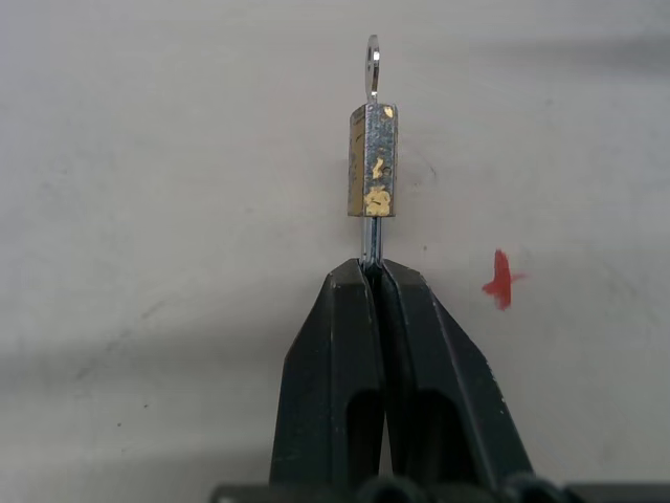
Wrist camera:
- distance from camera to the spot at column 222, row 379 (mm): 95
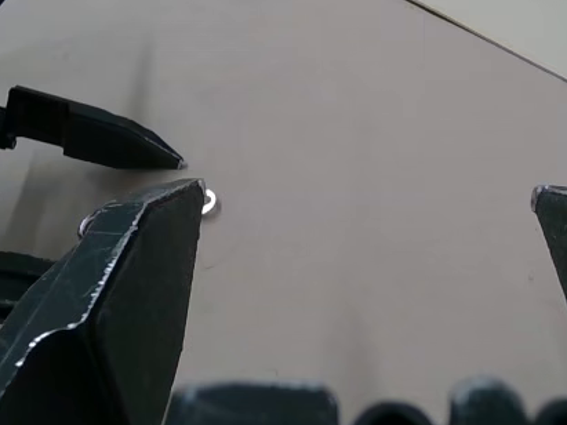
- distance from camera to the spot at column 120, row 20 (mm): 323
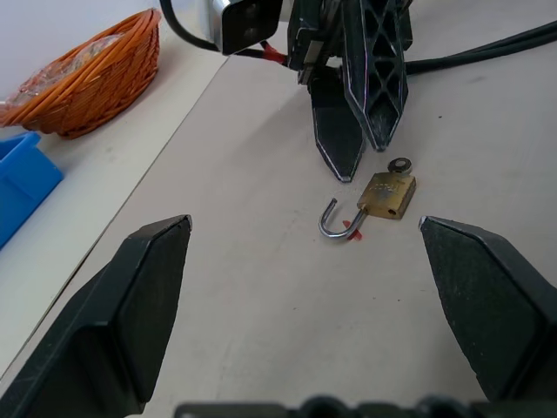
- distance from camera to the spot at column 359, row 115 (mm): 145
